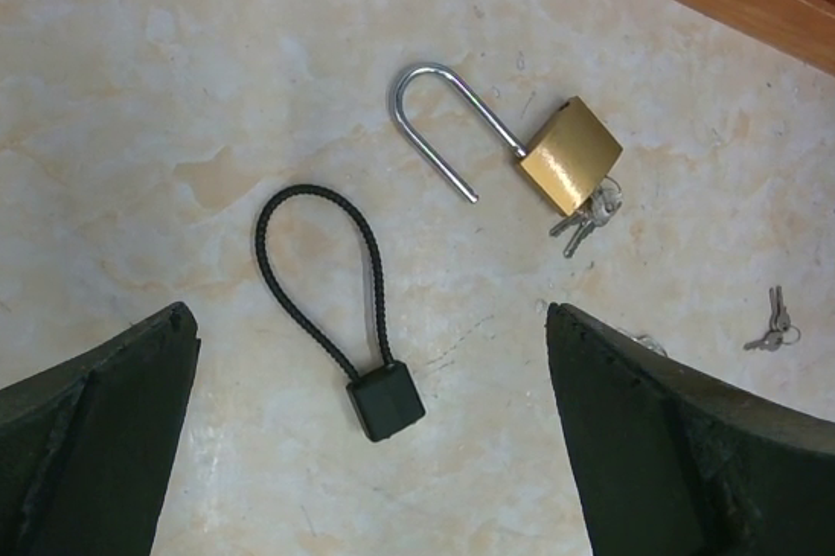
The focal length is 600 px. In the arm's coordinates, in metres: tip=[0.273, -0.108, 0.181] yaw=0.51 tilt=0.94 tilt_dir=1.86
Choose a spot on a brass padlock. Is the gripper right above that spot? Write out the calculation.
Brass padlock: pixel (572, 153)
Going straight down, the gripper lands at: (285, 294)
Offset right in the picture ≈ 0.163 m
Offset up in the picture ≈ 0.078 m
Picture right, in the arm's axes = (cos(yaw), sin(yaw)) = (cos(0.51), sin(0.51)) = (0.873, 0.488)
Picture up, in the arm's axes = (-sin(yaw), cos(yaw)) = (-0.488, 0.873)
Move = offset right × picture right + offset up × picture up = 0.163 × (0.873, 0.488) + 0.078 × (-0.488, 0.873) = (0.104, 0.148) m
Target = tip + move = (0.273, -0.108) + (0.104, 0.148) = (0.377, 0.040) m
Length of the move = √(0.104² + 0.148²) = 0.181 m
Lined up (within 0.02 m)? 0.181 ≥ 0.02, so no
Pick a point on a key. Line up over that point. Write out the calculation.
Key: pixel (773, 341)
Going straight down, the gripper lands at: (285, 294)
Offset right in the picture ≈ 0.343 m
Offset up in the picture ≈ -0.041 m
Picture right, in the arm's axes = (cos(yaw), sin(yaw)) = (cos(0.51), sin(0.51)) = (0.873, 0.488)
Picture up, in the arm's axes = (-sin(yaw), cos(yaw)) = (-0.488, 0.873)
Move = offset right × picture right + offset up × picture up = 0.343 × (0.873, 0.488) + (-0.041) × (-0.488, 0.873) = (0.319, 0.132) m
Target = tip + move = (0.273, -0.108) + (0.319, 0.132) = (0.592, 0.024) m
Length of the move = √(0.319² + 0.132²) = 0.345 m
Lined up before the move (within 0.02 m)? 0.345 ≥ 0.02, so no
